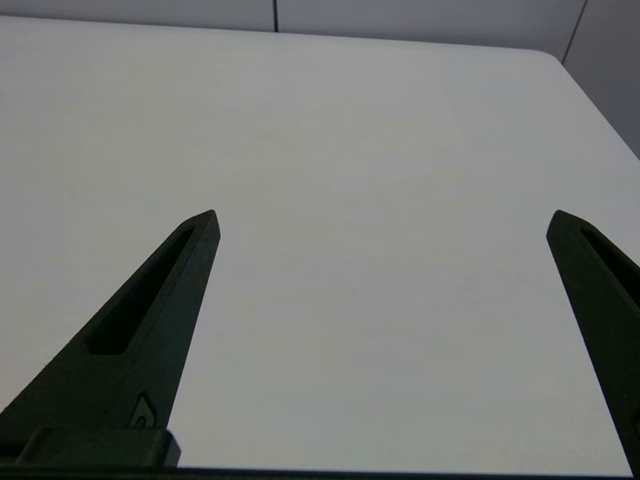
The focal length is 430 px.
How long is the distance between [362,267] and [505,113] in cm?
28.9

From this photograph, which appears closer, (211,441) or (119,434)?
(119,434)

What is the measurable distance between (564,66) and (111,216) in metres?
0.632

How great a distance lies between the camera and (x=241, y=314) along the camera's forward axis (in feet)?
0.952

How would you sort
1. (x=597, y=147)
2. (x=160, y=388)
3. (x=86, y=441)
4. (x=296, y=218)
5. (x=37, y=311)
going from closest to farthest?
1. (x=86, y=441)
2. (x=160, y=388)
3. (x=37, y=311)
4. (x=296, y=218)
5. (x=597, y=147)

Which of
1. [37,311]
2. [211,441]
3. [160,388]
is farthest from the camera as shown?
[37,311]

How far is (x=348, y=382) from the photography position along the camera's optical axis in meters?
0.257

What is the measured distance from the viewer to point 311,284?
306 millimetres

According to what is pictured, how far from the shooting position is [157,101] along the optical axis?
47.7 centimetres

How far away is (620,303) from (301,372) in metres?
0.198

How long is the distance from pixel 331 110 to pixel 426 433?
1.137 ft

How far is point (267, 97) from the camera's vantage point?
490 mm

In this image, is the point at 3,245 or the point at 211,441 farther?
the point at 3,245

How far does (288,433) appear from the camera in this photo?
23.8 cm

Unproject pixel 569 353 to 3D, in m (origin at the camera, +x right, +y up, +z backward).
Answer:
(0.162, -0.074, -0.269)

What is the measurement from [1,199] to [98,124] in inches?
4.72

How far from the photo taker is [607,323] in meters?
0.097

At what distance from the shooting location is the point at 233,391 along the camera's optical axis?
0.836ft

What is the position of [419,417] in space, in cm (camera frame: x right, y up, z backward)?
(5.7, -10.1, -24.3)

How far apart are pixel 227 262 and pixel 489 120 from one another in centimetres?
32.8

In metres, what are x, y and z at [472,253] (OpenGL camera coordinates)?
(0.118, -0.010, -0.328)

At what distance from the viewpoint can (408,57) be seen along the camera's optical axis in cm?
57.2

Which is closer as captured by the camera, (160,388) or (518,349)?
(160,388)
